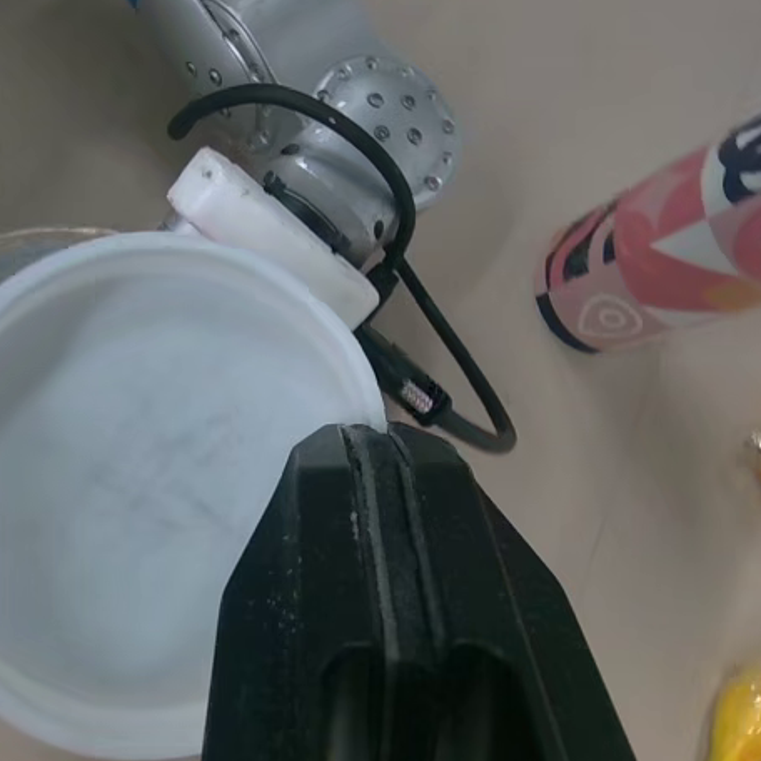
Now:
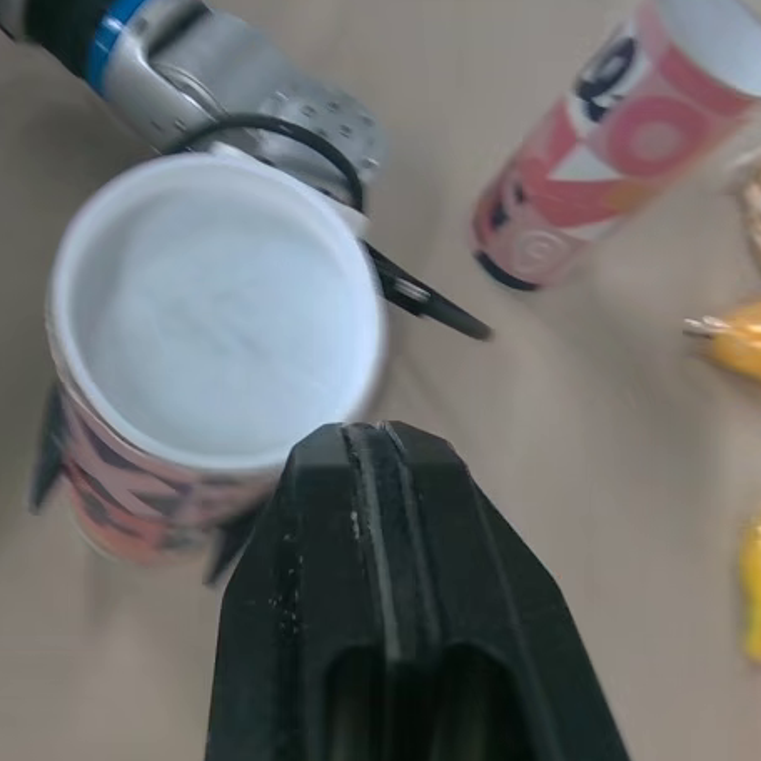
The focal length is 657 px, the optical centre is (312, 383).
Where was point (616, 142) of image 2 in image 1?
[747, 234]
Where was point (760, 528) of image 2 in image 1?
[747, 683]
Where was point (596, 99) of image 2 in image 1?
[744, 175]
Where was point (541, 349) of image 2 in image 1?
[576, 425]
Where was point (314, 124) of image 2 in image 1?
[379, 120]
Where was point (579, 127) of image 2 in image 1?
[709, 201]
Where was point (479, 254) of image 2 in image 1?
[542, 296]
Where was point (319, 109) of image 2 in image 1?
[391, 101]
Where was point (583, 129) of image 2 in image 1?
[712, 205]
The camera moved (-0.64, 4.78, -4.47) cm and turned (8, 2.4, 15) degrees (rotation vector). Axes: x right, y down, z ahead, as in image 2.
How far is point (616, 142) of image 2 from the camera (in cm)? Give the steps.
Match in image 1: (747, 234)
Lens distortion: small
Corrected for the turn = (747, 234) rotated by (-8, -2.4, -15) degrees = (657, 232)
Shift in y = 232 - 142 = 90 px
Pixels from centre = 232 - 383 = -151 px
Depth = (focal length · move down - pixels from centre · move ahead) / shift = (657 · 4.78 - (-151) · (-4.47)) / 90 = (3140.46 - 674.97) / 90 = 2465.49 / 90 = 27.4 cm
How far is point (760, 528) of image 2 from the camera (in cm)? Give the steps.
Match in image 1: (747, 683)
Lens distortion: small
Corrected for the turn = (747, 683) rotated by (-8, -2.4, -15) degrees = (811, 662)
Shift in y = 662 - 528 = 134 px
Pixels from centre = 662 - 383 = 279 px
Depth = (focal length · move down - pixels from centre · move ahead) / shift = (657 · 4.78 - 279 · (-4.47)) / 134 = (3140.46 - (-1247.13)) / 134 = 4387.59 / 134 = 32.7 cm
